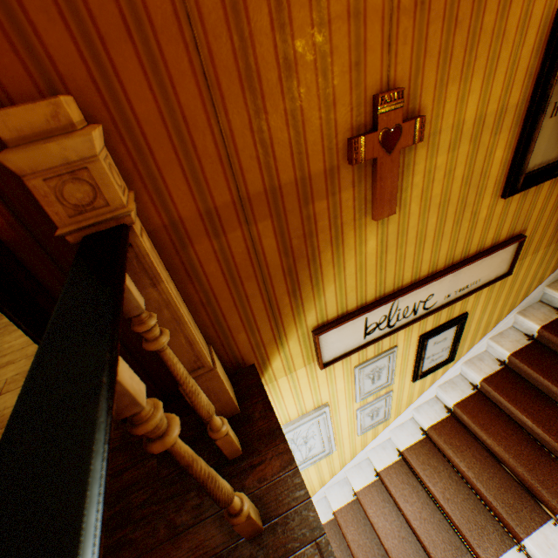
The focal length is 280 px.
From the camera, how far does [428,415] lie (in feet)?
11.1

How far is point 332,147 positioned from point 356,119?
161 millimetres

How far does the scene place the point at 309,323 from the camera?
1.92 m

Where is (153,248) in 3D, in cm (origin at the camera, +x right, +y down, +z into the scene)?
(-50, -12, 112)

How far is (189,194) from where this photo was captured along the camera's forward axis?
1198 millimetres

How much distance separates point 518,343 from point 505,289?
823 mm

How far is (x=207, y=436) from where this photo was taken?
1584 mm

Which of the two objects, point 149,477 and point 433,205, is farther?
point 433,205

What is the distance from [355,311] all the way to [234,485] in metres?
1.28

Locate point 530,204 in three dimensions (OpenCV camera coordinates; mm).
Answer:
(1993, -591, 2211)

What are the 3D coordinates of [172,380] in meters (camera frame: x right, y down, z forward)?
(-0.65, 0.62, 1.71)

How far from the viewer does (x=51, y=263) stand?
3.71 feet

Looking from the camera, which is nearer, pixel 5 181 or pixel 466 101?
pixel 5 181

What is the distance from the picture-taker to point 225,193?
1.25 m

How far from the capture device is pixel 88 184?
2.65 ft

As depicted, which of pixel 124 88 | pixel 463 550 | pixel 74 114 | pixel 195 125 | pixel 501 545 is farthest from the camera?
pixel 463 550

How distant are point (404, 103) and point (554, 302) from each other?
10.6ft

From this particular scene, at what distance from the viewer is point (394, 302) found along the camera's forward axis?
2135mm

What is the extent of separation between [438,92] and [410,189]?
1.57ft

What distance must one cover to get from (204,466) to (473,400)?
3511 millimetres

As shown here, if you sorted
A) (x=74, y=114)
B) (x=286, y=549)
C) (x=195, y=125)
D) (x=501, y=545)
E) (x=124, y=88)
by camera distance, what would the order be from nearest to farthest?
(x=74, y=114) → (x=124, y=88) → (x=195, y=125) → (x=286, y=549) → (x=501, y=545)

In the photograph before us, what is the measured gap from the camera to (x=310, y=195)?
4.67ft

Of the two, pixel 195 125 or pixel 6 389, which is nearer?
pixel 195 125
